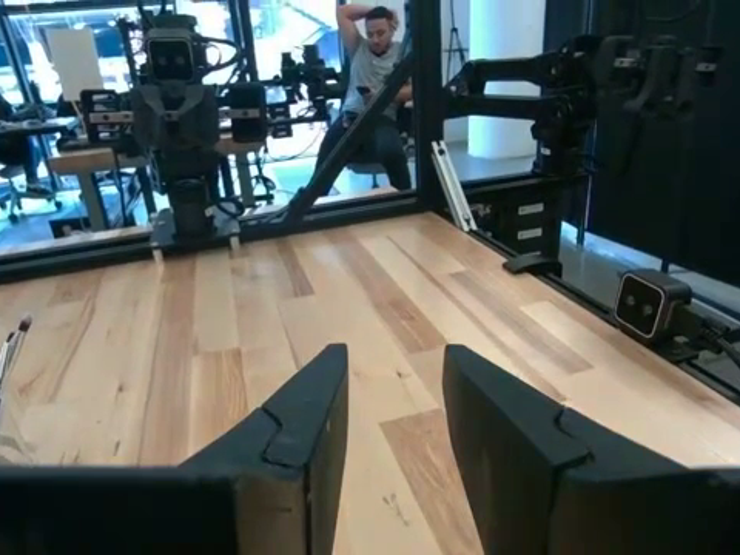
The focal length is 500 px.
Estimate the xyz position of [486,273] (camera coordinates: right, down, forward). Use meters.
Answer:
(0.133, -0.004, 0.578)

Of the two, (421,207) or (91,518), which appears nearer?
(91,518)

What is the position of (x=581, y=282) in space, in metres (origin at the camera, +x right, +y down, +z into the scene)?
(0.223, 0.006, 0.533)

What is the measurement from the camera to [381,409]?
37.3 centimetres

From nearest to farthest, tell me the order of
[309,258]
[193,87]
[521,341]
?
[521,341], [193,87], [309,258]

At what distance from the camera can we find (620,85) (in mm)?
641

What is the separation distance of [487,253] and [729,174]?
201.5 centimetres

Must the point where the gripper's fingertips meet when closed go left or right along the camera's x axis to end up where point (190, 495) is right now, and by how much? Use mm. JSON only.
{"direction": "left", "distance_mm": 19}

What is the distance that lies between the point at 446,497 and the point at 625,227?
8.852 ft

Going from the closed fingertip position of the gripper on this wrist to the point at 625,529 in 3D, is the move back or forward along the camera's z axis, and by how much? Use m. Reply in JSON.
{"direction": "back", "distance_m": 0.061}

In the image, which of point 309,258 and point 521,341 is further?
point 309,258

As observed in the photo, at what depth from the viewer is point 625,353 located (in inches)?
16.29

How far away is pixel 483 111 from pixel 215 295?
51.1 cm

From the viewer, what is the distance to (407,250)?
65.8 cm

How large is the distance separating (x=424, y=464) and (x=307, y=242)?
454mm

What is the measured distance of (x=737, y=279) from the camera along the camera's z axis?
2155 mm

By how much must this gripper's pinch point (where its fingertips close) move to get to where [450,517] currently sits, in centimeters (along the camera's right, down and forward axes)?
(3.9, 11.6, 17.3)

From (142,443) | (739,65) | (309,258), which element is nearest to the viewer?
(142,443)

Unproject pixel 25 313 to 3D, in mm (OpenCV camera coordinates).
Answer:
(-408, 43, 573)

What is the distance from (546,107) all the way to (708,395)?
1.813 feet

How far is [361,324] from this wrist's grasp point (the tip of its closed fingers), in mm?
382

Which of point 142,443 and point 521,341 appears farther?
point 521,341

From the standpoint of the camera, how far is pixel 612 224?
271.1 centimetres

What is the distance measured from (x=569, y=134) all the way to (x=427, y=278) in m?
0.42

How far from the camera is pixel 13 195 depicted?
337.0 cm

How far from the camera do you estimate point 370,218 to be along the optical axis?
2.570ft

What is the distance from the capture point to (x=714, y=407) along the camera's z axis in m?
0.35
